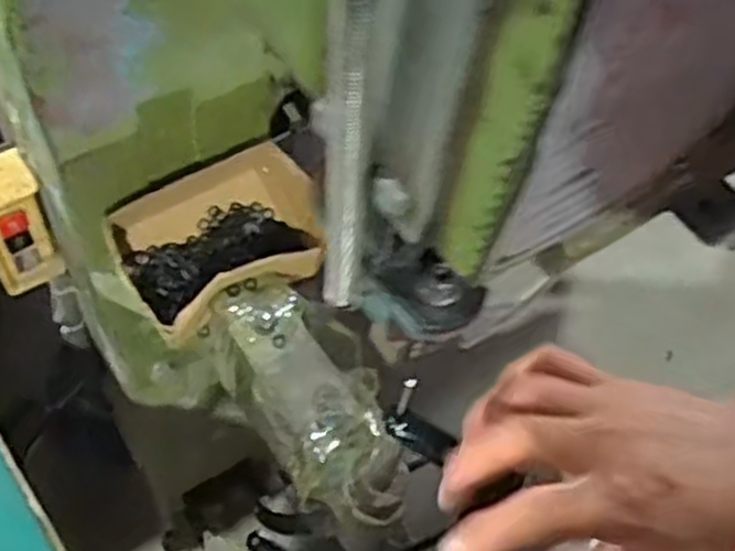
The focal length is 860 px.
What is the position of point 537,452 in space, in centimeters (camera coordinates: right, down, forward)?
(6.7, 7.0, 34.5)

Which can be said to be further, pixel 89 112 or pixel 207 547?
pixel 207 547

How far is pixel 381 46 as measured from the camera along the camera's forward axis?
18.6 centimetres

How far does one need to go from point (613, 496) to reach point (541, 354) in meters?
0.08

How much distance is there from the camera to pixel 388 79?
0.626 feet

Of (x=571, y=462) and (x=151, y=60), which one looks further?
(x=151, y=60)

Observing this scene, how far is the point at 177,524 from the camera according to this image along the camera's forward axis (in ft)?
3.81

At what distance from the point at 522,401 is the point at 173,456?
3.000 ft

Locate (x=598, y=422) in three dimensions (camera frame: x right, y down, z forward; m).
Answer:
(0.094, 0.060, 0.353)

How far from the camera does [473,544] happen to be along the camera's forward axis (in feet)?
1.12

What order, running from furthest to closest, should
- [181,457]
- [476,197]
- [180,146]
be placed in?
[181,457] → [180,146] → [476,197]

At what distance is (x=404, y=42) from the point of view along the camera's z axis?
7.11 inches

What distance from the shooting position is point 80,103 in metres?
0.50

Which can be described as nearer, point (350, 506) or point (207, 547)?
point (350, 506)

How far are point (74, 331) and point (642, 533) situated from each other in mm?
585

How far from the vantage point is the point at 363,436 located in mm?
537

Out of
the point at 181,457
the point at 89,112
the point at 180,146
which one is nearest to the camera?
the point at 89,112

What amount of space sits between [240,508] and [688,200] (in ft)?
3.38

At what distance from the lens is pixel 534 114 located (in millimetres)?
166

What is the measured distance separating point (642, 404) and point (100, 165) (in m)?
0.36

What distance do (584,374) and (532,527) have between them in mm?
80

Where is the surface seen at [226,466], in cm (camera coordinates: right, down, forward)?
(-19.4, 26.3, 118.5)

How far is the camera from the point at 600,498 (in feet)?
1.09
